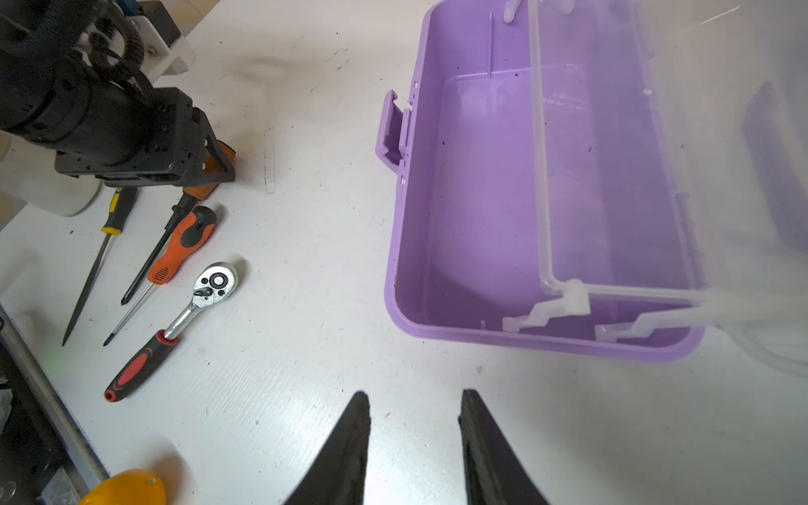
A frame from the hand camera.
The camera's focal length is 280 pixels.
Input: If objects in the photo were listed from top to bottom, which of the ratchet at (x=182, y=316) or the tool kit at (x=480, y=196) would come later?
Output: the ratchet
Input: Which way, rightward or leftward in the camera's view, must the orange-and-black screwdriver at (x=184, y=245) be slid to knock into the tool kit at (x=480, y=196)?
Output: rightward
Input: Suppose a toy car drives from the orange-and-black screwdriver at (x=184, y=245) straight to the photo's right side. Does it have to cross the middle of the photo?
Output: yes
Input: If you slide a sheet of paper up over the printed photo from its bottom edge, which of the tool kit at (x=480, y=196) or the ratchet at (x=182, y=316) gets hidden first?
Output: the ratchet
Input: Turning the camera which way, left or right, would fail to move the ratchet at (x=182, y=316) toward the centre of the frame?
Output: right
